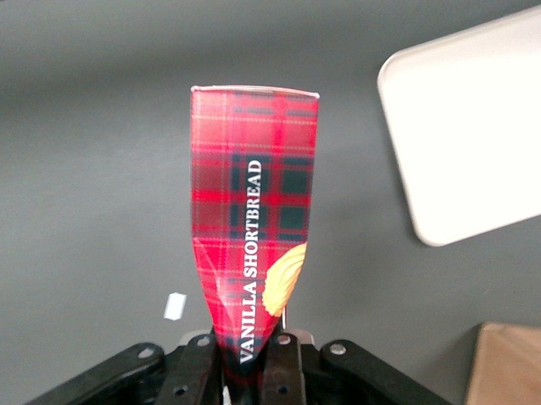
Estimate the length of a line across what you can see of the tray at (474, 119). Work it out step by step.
Real span ≈ 27.3 cm
Opposite edges: (455, 34), (505, 225)
Span in pixels = √((505 − 455)² + (225 − 34)²) = 197 px
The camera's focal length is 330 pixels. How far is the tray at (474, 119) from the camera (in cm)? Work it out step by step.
Depth = focal length × real span / span in pixels = 330 × 27.3 / 197 = 45.7 cm
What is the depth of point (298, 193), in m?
0.109
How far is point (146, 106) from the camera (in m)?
0.428
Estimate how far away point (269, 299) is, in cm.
11.3
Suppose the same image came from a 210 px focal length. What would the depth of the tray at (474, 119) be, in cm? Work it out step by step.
Depth = focal length × real span / span in pixels = 210 × 27.3 / 197 = 29.1 cm
